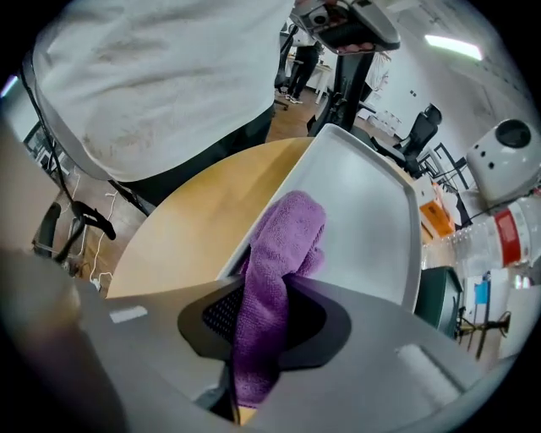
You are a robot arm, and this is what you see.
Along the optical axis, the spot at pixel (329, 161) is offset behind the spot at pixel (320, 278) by 0.060 m.
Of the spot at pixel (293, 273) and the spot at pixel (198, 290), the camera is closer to the spot at pixel (198, 290).
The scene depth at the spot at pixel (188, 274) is 0.111 m.
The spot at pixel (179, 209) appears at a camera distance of 0.133 m.
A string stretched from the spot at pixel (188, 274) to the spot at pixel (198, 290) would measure 0.060 m.
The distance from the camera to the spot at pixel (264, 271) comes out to 0.086 m.
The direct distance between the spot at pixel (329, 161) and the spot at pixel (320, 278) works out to 0.170 m.
